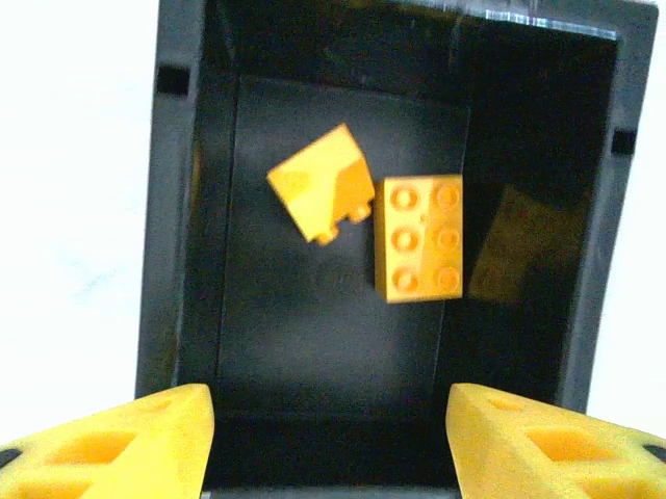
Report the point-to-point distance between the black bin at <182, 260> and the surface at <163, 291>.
0.9 centimeters
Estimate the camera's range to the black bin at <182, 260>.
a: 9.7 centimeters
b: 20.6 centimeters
a
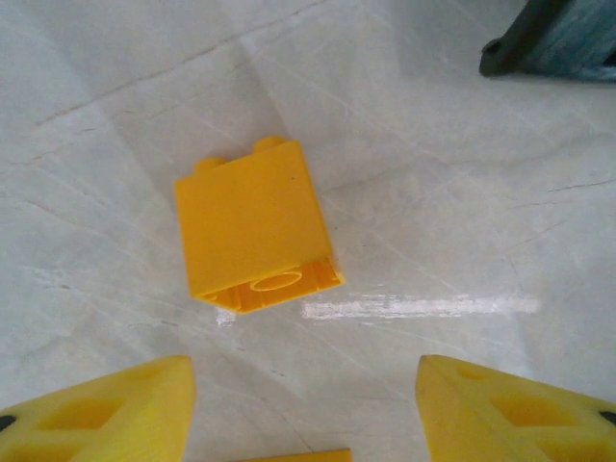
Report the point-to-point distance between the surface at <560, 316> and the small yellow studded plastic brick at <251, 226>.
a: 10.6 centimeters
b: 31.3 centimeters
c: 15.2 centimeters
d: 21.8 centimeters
a
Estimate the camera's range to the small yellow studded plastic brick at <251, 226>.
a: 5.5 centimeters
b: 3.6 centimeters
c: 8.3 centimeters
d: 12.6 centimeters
c
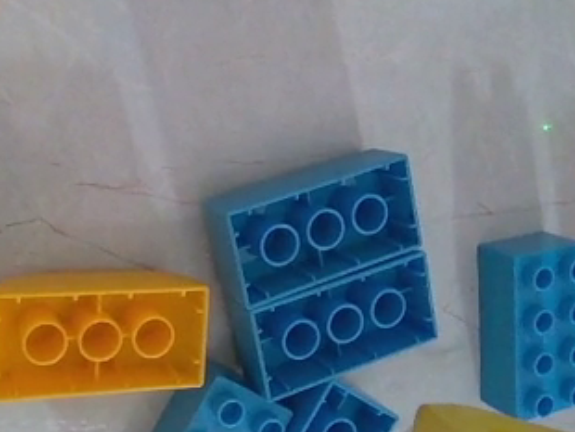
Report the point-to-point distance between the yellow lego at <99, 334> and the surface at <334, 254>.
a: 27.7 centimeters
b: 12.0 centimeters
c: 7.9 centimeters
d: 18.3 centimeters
c
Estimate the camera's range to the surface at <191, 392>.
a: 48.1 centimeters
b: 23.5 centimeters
b
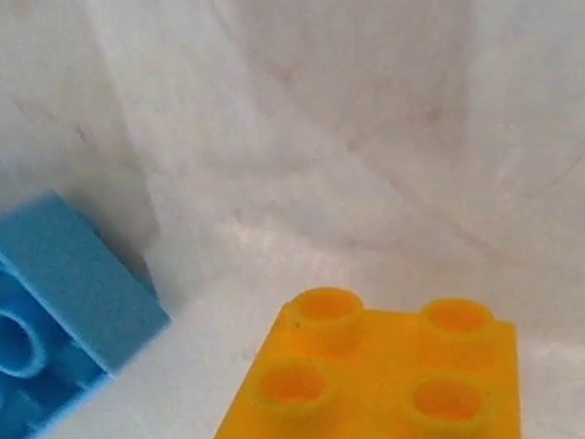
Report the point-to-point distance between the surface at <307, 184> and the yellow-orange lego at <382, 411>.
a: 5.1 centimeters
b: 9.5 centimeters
a
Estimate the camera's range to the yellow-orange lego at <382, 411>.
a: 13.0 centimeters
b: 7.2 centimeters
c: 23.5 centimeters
b
